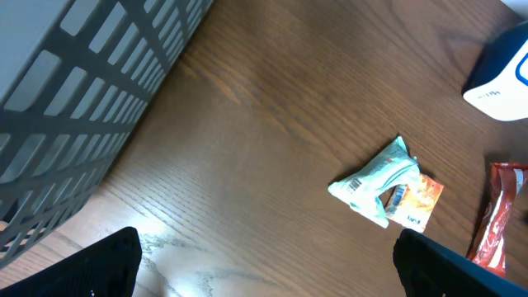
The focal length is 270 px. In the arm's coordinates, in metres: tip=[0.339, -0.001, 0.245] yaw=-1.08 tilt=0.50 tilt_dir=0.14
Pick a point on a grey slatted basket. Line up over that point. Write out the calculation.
Grey slatted basket: at (76, 98)
Where the gripper would land: (227, 176)
Error right in the image ≈ -0.091 m
Error up in the image ≈ 0.060 m
Image right, in the arm's axes = (cos(yaw), sin(yaw)) = (cos(-1.08), sin(-1.08)) = (0.471, -0.882)
Image up, in the arm's axes = (-sin(yaw), cos(yaw)) = (0.882, 0.471)
Move = error right × image right + error up × image up = -0.091 × (0.471, -0.882) + 0.060 × (0.882, 0.471) = (0.010, 0.109) m
New position = tip + move = (0.339, -0.001) + (0.010, 0.109) = (0.349, 0.108) m
Distance to move = √(0.010² + 0.109²) = 0.109 m
Lined up to begin with (within 0.02 m)? 0.109 ≥ 0.02, so no
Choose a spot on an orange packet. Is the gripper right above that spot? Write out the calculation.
Orange packet: at (411, 205)
Where the gripper would land: (227, 176)
Error right in the image ≈ 0.247 m
Error up in the image ≈ -0.037 m
Image right, in the arm's axes = (cos(yaw), sin(yaw)) = (cos(-1.08), sin(-1.08)) = (0.471, -0.882)
Image up, in the arm's axes = (-sin(yaw), cos(yaw)) = (0.882, 0.471)
Move = error right × image right + error up × image up = 0.247 × (0.471, -0.882) + (-0.037) × (0.882, 0.471) = (0.084, -0.235) m
New position = tip + move = (0.339, -0.001) + (0.084, -0.235) = (0.423, -0.236) m
Distance to move = √(0.084² + (-0.235)²) = 0.250 m
Lined up (within 0.02 m)? 0.250 ≥ 0.02, so no
